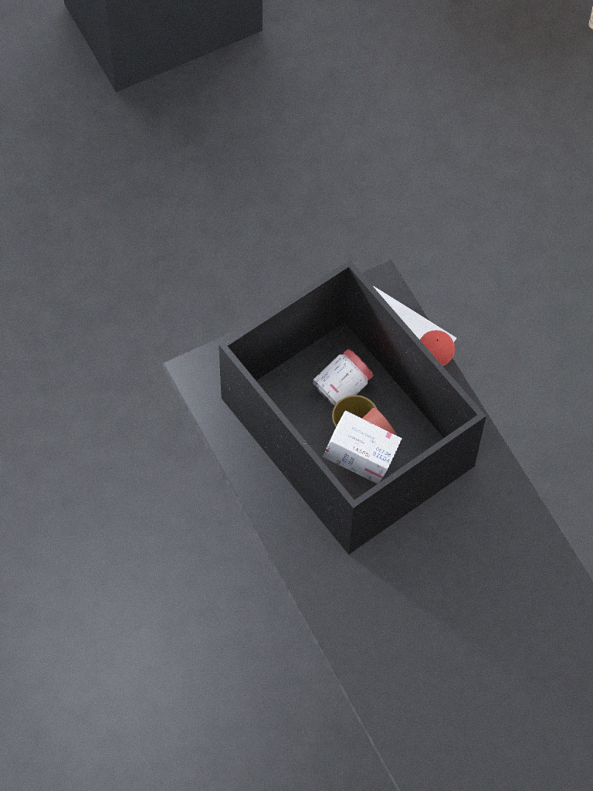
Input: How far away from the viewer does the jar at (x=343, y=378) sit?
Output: 3.79 m
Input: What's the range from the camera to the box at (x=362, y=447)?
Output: 3.60 m
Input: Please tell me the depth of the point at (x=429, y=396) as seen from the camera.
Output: 3.77 m
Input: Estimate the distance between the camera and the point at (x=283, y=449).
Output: 3.70 m
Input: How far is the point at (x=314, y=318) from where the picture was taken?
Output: 3.83 m
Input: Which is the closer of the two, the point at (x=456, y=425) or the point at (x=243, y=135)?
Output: the point at (x=456, y=425)
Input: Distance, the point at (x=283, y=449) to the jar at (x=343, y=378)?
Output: 0.20 m
